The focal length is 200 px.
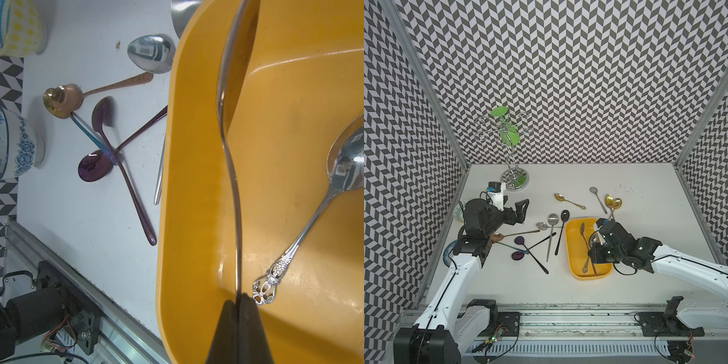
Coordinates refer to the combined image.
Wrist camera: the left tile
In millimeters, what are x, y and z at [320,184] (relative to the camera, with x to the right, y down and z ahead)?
(103, 2, 133)

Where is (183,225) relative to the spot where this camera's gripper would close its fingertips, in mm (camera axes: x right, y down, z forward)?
(-19, -23, 65)

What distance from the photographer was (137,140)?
0.909ft

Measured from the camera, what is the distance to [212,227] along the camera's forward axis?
18.4 centimetres

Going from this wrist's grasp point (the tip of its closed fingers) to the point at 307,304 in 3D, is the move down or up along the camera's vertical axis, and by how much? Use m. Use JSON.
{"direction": "down", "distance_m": 0.034}

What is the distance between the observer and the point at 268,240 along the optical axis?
0.157m

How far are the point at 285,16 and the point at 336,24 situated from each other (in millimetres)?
32

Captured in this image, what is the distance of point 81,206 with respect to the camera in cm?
37.0

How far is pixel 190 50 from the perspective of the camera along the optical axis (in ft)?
0.435

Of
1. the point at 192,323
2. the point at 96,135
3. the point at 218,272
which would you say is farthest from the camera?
the point at 96,135

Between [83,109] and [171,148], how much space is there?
0.915 feet

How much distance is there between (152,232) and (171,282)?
11.3 cm

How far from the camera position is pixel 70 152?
392 millimetres

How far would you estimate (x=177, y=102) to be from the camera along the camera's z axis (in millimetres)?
137

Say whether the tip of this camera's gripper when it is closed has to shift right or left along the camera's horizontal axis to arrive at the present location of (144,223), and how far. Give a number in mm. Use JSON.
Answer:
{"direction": "left", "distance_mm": 64}

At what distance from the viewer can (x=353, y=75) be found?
12.0 centimetres

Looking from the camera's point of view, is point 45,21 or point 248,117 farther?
point 45,21

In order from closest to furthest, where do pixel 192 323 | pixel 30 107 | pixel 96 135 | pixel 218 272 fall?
pixel 192 323
pixel 218 272
pixel 96 135
pixel 30 107

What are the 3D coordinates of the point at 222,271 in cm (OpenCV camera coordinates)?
(3.9, 8.0, 18.6)

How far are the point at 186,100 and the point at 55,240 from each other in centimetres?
39.1

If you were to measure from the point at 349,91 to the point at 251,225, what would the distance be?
4.68 inches

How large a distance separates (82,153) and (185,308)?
29.1cm

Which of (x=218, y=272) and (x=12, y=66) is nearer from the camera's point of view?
(x=218, y=272)

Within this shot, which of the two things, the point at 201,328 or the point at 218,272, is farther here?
the point at 218,272

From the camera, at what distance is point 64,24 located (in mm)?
406

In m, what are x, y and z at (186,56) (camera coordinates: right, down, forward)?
(0.004, -0.073, 0.133)

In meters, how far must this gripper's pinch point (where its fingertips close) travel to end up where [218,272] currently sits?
0.100
